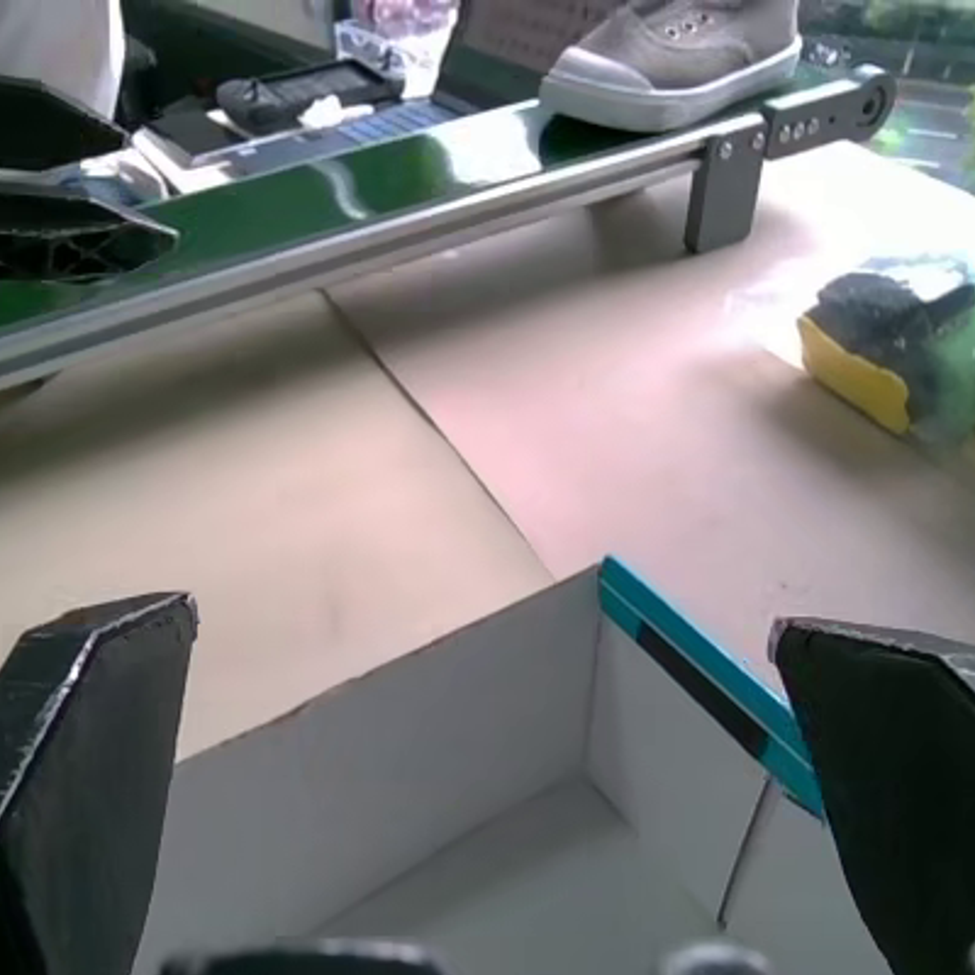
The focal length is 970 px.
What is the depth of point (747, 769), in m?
0.230
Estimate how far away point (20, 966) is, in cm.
6.2
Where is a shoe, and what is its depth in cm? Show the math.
Location: (666, 62)
Endpoints: (556, 65), (795, 65)
Size in the image = 795 - 556 = 239 px
Real size ≈ 13.1 cm
Distance = focal length * real size / size in the image = 970 * 13.1 / 239 = 53.2 cm
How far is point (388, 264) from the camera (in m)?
0.466
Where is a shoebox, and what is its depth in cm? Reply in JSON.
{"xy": [564, 793], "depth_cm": 30.7}
